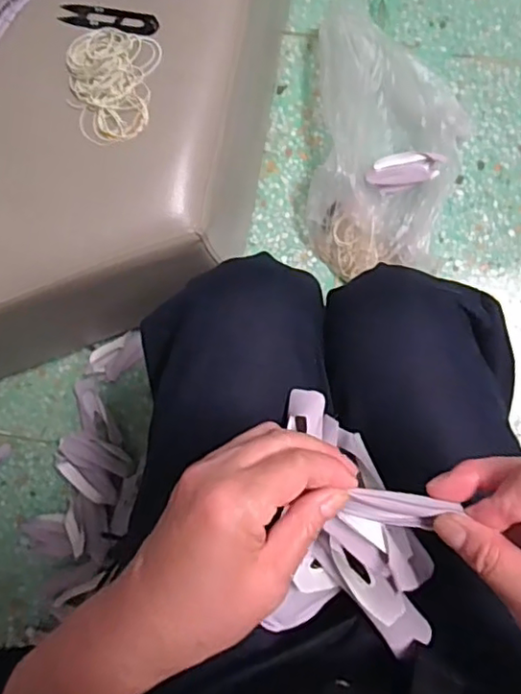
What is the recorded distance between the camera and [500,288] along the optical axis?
0.898 m

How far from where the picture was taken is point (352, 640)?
0.421 metres

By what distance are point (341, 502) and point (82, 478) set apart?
64.7 cm

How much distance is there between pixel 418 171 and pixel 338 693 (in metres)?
0.677

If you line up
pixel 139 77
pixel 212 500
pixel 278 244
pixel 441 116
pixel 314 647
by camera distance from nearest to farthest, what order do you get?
pixel 212 500 < pixel 314 647 < pixel 139 77 < pixel 441 116 < pixel 278 244

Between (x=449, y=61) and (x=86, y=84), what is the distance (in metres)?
0.639

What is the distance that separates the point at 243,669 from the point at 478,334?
0.937 ft

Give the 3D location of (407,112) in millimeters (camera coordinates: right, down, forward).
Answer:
(220, -351, 847)

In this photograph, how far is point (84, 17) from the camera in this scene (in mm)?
581

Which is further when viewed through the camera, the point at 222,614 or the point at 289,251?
the point at 289,251

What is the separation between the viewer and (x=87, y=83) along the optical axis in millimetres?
562

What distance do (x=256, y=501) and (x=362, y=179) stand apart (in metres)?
0.652

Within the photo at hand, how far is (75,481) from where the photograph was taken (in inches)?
34.94

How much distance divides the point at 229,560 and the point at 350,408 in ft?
0.656

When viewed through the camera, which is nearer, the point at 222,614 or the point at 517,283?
the point at 222,614

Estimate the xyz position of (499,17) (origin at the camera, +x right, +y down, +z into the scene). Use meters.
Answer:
(0.399, -0.548, 0.920)

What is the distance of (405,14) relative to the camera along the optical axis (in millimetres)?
930

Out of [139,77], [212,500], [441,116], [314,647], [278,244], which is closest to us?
[212,500]

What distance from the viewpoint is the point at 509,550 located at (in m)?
0.272

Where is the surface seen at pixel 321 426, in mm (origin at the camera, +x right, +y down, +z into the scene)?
(42, 52, 412)

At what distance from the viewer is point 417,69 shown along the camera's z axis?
0.830m

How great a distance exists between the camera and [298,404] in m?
0.417

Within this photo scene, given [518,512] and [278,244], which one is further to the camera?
[278,244]
